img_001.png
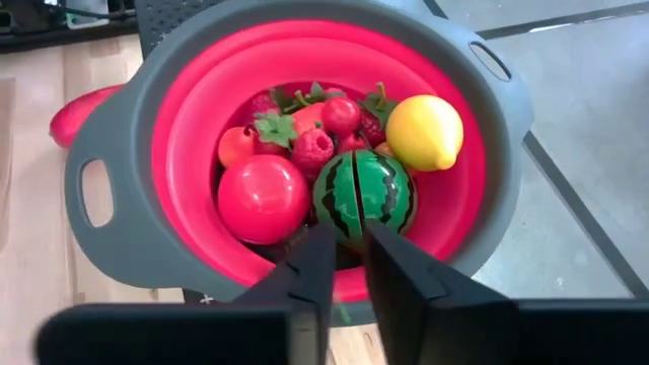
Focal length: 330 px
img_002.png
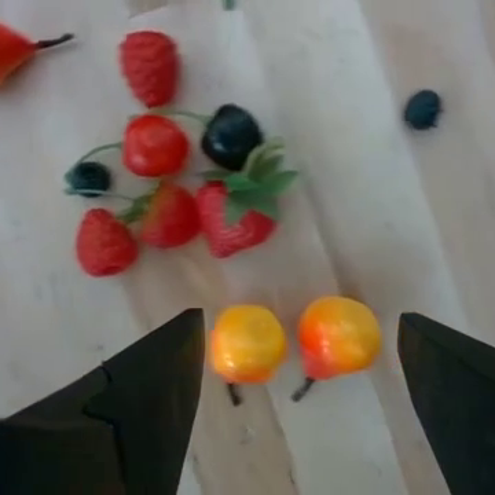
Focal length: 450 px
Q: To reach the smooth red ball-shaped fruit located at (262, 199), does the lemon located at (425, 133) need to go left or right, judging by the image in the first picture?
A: Left
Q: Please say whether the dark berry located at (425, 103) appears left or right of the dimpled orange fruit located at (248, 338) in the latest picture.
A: Right
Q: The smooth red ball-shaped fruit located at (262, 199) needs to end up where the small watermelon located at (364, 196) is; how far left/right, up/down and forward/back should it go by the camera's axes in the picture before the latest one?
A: Right by 0.054 m, then up by 0.002 m, then back by 0.012 m
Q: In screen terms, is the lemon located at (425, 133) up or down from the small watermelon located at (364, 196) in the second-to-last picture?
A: Up
